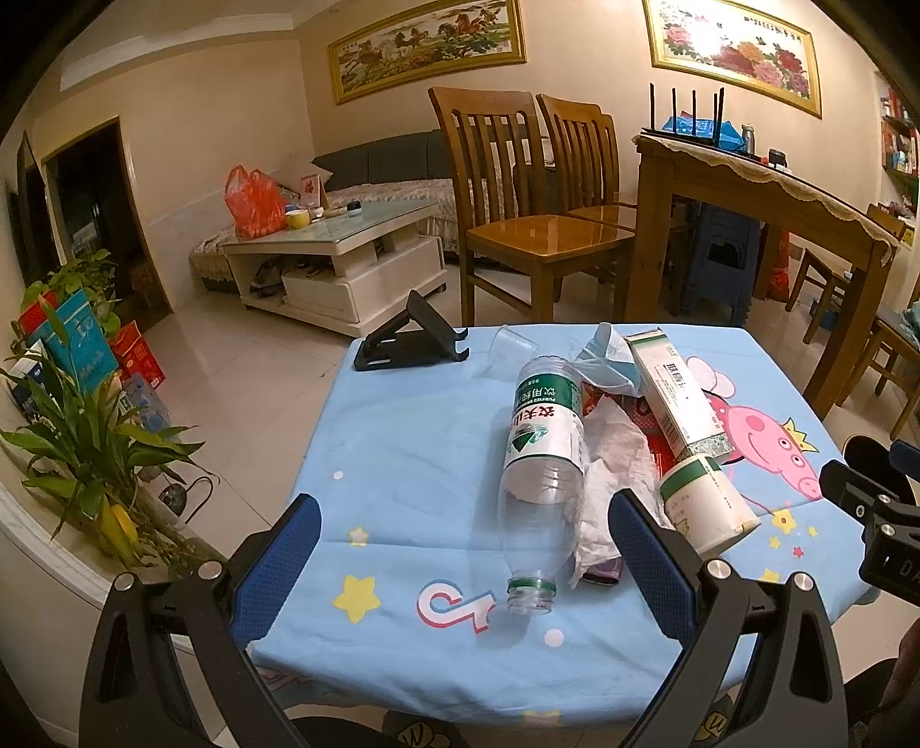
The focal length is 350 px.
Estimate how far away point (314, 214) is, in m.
1.42
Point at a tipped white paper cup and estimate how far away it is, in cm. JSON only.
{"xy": [706, 506], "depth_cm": 18.4}
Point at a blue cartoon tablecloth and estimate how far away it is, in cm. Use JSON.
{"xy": [402, 461], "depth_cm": 31.9}
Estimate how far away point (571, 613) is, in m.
0.20
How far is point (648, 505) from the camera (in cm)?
22.2
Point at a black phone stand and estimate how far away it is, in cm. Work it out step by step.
Location: (409, 338)
Endpoints: (407, 299), (412, 368)
Size in the image = sqrt((412 - 407)^2 + (368 - 299)^2) = 69 px
True size: about 8.5 cm
Depth = focal length * true size / size in the image = 350 * 8.5 / 69 = 43.1 cm
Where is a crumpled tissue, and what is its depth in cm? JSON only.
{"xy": [616, 461], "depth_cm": 26.7}
